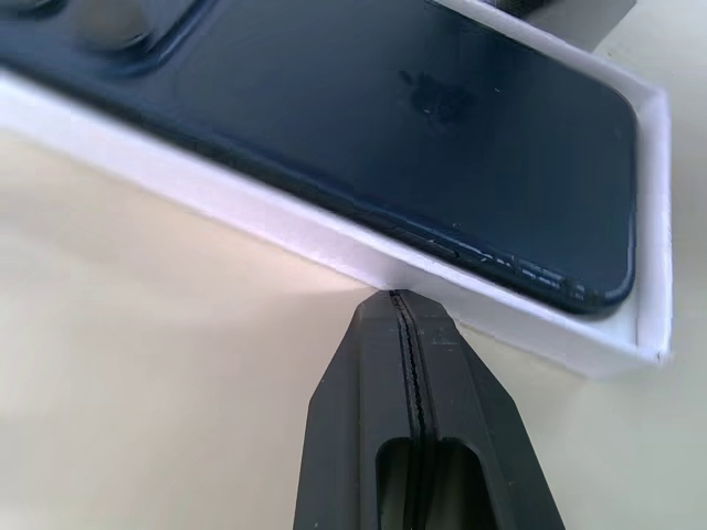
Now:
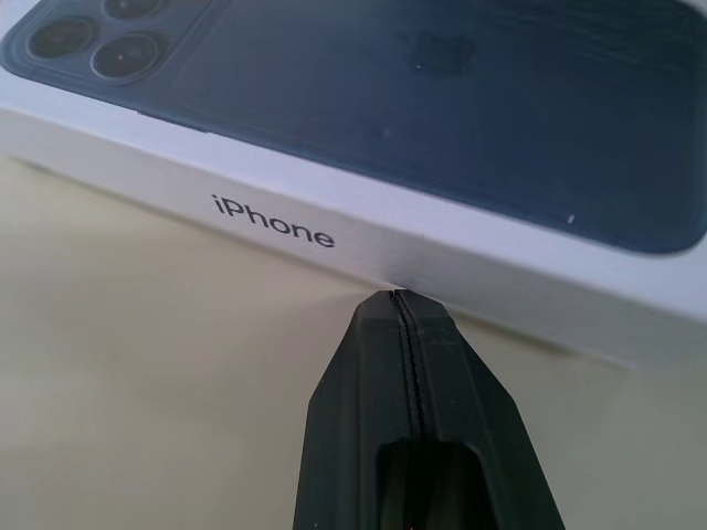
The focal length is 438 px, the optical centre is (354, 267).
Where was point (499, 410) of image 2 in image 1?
on the gripper
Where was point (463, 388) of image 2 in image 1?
on the gripper
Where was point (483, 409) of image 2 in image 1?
on the gripper
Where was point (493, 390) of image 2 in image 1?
on the gripper
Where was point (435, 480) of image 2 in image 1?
on the gripper
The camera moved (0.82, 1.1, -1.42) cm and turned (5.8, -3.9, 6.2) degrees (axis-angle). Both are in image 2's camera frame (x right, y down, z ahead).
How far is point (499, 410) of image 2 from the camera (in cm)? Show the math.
Same point in image 1: it moves with the camera, so can't triangulate
Depth by eye ≈ 6.2 cm
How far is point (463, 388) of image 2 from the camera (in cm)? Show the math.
Same point in image 1: it moves with the camera, so can't triangulate
Depth by eye ≈ 6.4 cm
